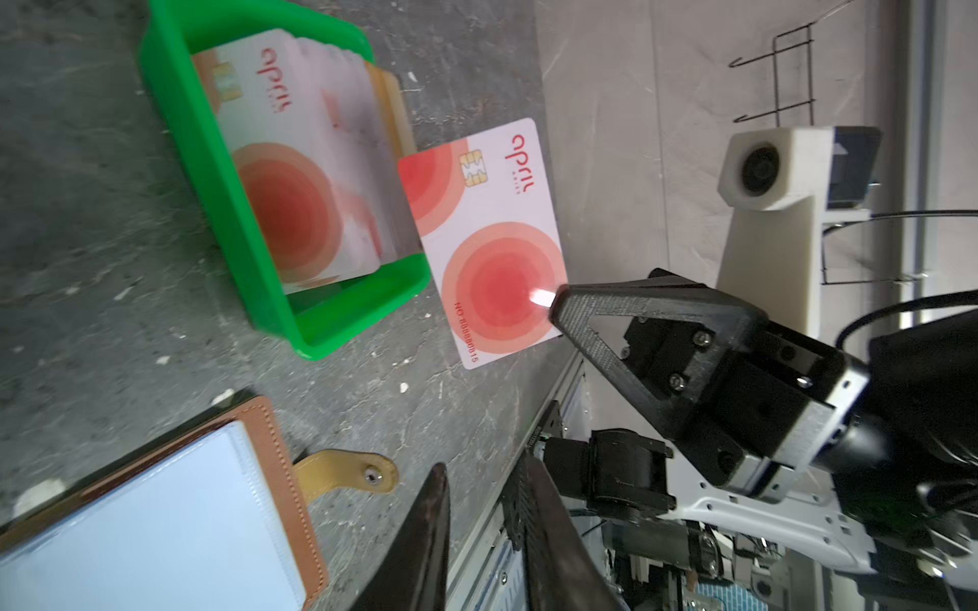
Should the green tray near (283, 314) go left or right, in this view, to end up in line with the gripper? right
Determine if the pinkish-white credit card sits right or left of the green tray near (283, 314) in the picture. right
With respect to the picture, does the green tray near (283, 314) head down or up to reach the pinkish-white credit card? up
Picture the gripper moving 100 millimeters forward the way it points: would its fingertips end up short of the pinkish-white credit card? no
